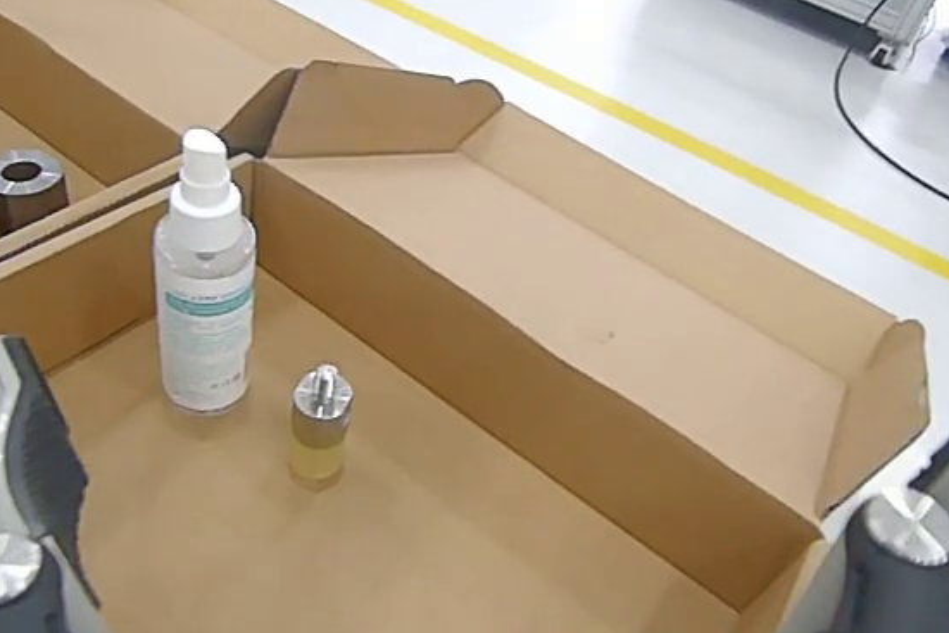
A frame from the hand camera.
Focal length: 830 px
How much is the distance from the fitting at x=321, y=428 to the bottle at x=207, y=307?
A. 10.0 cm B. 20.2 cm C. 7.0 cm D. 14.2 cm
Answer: C
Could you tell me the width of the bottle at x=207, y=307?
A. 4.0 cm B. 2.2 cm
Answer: A
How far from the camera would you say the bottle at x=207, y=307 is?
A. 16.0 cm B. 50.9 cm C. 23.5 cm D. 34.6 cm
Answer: D
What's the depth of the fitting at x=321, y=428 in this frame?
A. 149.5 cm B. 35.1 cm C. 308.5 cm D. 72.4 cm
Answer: B
